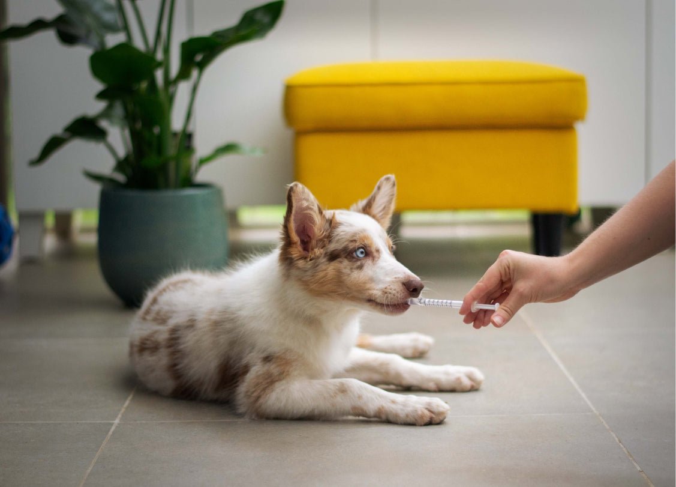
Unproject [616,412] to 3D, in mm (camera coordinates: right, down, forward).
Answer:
(659, 399, 1970)

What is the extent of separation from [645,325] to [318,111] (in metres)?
1.46

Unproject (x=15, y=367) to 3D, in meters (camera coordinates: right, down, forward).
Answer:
(-0.92, 0.35, 2.36)

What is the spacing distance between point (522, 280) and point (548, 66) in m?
2.06

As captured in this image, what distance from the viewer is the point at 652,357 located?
94.2 inches

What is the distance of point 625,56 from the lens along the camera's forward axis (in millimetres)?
3936

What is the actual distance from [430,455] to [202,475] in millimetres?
465

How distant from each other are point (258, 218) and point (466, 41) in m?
1.72

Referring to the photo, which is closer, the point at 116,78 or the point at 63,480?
the point at 63,480

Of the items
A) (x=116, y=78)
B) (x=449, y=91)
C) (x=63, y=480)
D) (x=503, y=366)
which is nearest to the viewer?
(x=63, y=480)

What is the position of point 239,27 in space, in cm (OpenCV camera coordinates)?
(-36, -79, 304)

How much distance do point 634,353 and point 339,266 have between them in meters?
1.06

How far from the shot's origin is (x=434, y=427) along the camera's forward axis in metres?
1.87

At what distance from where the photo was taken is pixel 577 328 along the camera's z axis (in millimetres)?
2748

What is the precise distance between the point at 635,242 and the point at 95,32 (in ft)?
7.15

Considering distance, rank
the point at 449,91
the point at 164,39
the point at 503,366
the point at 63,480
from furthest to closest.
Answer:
the point at 164,39
the point at 449,91
the point at 503,366
the point at 63,480

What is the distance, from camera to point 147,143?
9.98 feet

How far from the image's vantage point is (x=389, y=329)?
277cm

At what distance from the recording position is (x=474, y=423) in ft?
6.23

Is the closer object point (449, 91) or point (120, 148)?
point (449, 91)

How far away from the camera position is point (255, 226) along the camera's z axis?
15.7 ft

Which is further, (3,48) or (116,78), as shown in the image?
(3,48)

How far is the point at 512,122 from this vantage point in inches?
131
